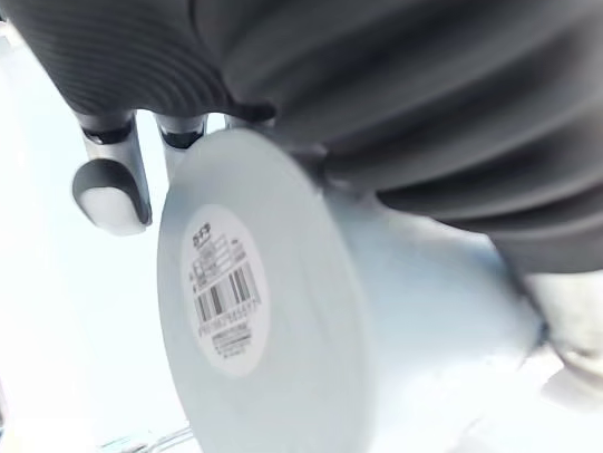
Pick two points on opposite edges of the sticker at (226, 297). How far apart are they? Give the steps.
True size ≈ 4.9 cm
Edge pixels: (214, 205), (238, 376)
Size in the image = √((238 - 214)² + (376 - 205)²) = 173 px
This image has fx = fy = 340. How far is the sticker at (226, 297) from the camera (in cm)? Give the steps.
Distance = focal length · true size / size in the image = 340 · 4.9 / 173 = 9.6 cm
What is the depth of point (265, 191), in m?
0.079
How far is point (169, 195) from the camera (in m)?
0.119
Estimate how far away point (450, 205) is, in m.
0.062
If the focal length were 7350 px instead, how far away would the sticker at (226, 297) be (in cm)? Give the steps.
Distance = focal length · true size / size in the image = 7350 · 4.9 / 173 = 208.2 cm
